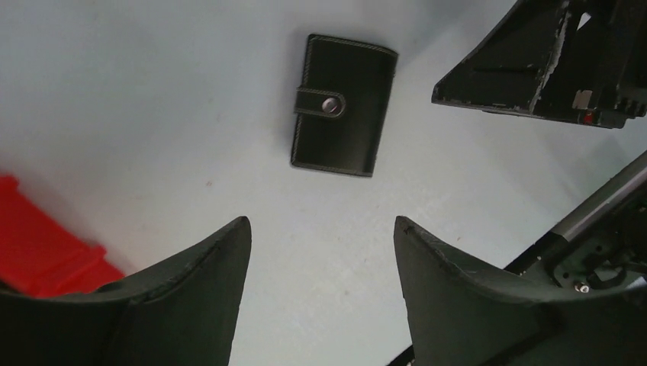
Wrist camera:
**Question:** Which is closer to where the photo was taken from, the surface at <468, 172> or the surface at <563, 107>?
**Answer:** surface at <563, 107>

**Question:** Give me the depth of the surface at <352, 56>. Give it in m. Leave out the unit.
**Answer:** 0.251

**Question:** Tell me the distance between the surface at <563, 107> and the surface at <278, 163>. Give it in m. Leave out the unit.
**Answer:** 0.205

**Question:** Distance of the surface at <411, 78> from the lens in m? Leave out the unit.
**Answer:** 0.284

